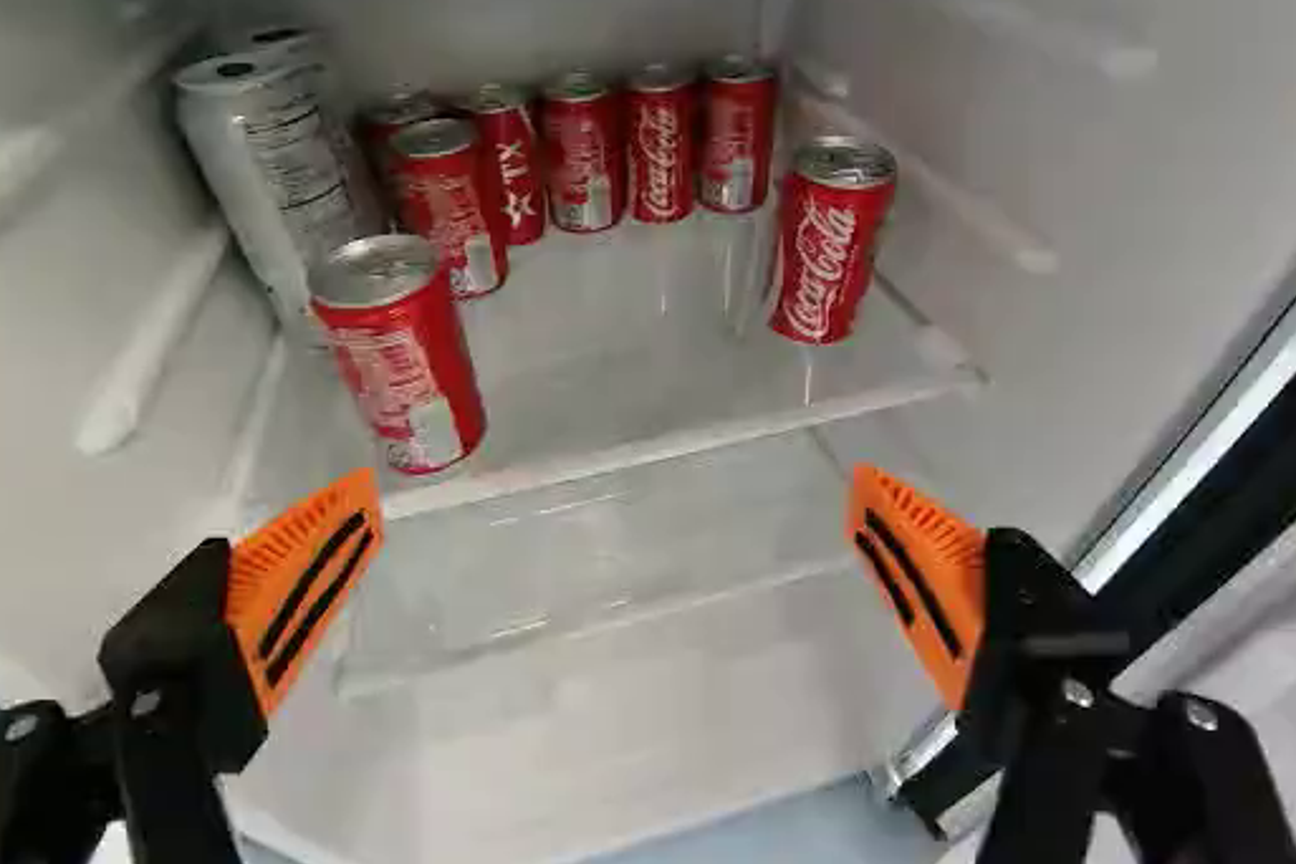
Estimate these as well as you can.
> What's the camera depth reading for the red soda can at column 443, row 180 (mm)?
Roughly 350 millimeters
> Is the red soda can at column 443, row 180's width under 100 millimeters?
Yes
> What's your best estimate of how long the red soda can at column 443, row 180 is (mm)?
Roughly 111 millimeters
